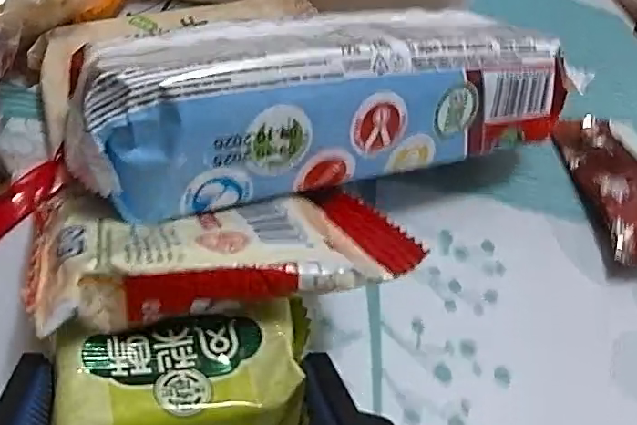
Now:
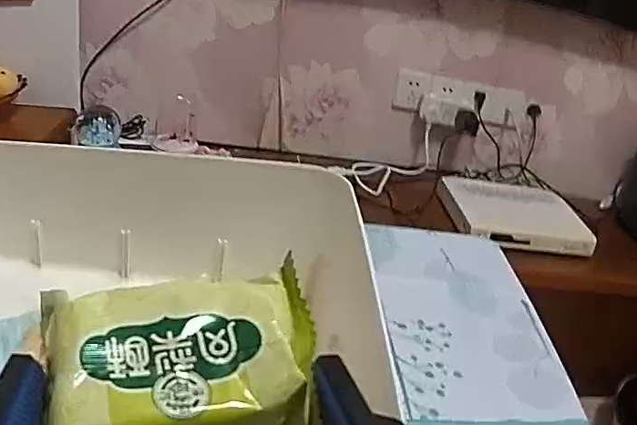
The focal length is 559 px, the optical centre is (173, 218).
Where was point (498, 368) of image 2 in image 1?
out of view
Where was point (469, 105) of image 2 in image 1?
out of view
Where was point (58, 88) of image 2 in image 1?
out of view
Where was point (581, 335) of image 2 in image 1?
hidden
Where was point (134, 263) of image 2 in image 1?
out of view
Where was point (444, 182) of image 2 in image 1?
out of view
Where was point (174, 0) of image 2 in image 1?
out of view
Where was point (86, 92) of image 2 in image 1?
out of view
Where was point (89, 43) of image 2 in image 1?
out of view
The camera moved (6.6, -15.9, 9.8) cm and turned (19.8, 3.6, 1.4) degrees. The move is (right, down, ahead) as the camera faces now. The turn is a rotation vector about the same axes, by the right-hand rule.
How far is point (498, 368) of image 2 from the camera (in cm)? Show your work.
In image 1: out of view, so can't triangulate
Depth ≈ 28.0 cm
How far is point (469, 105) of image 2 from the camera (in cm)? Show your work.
In image 1: out of view, so can't triangulate
Depth ≈ 114.4 cm
